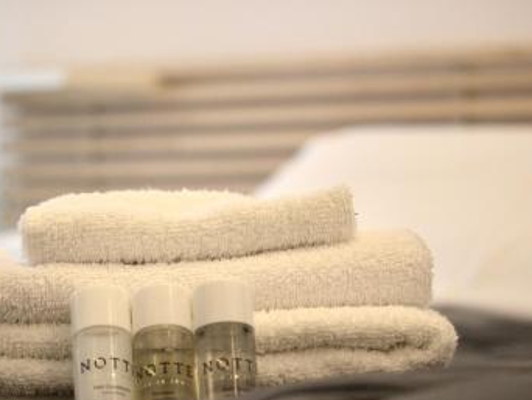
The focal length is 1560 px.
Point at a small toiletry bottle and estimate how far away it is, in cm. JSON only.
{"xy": [162, 344], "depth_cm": 79.3}
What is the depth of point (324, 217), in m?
0.849
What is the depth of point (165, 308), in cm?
79.9
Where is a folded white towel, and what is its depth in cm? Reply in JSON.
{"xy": [265, 273], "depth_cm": 83.8}
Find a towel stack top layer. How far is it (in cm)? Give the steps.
Position in the image: (181, 224)
Opposite edges: (22, 234), (352, 218)
Size in pixels = √((352 − 22)² + (234 − 218)²) = 330 px
True size ≈ 17.9 cm
Distance from the camera = focal length × true size ÷ size in pixels = 1560 × 17.9 ÷ 330 = 84.6 cm
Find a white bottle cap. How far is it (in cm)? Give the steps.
Position in the image: (221, 302)
Opposite edges: (193, 305), (251, 301)
Size in pixels = √((251 − 193)² + (305 − 301)²) = 58 px
True size ≈ 2.9 cm
Distance from the camera = focal length × true size ÷ size in pixels = 1560 × 2.9 ÷ 58 = 78.0 cm
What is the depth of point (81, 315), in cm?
80.1
